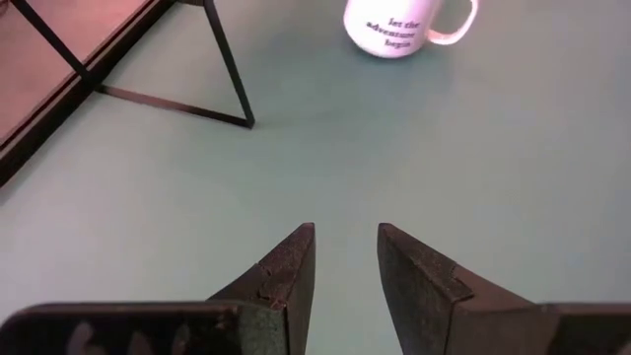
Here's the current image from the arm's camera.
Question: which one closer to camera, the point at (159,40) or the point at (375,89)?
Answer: That's the point at (375,89).

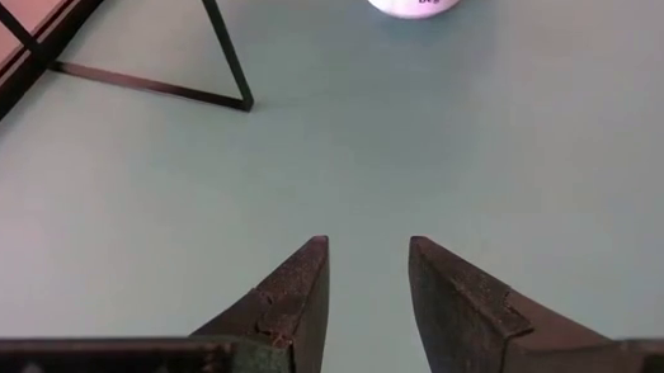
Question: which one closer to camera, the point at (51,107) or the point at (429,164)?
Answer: That's the point at (429,164).

